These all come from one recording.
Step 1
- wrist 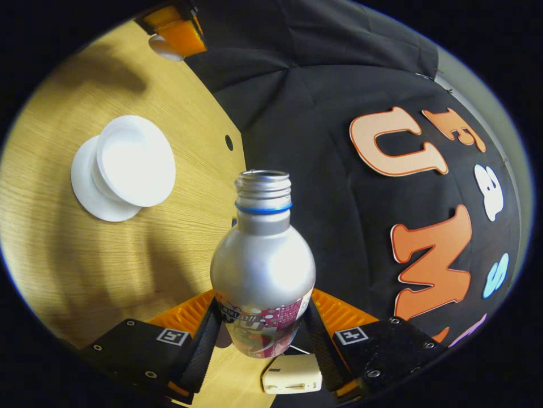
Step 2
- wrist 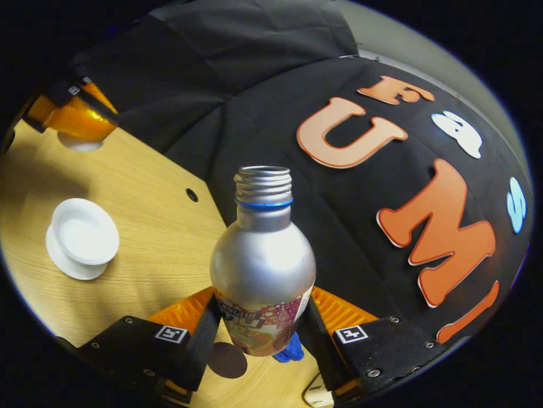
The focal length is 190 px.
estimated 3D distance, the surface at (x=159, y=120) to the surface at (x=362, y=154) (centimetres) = 77
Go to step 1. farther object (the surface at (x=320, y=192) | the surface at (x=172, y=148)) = surface at (x=320, y=192)
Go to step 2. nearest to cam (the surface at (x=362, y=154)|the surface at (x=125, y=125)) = surface at (x=362, y=154)
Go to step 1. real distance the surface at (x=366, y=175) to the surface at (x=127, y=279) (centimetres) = 55
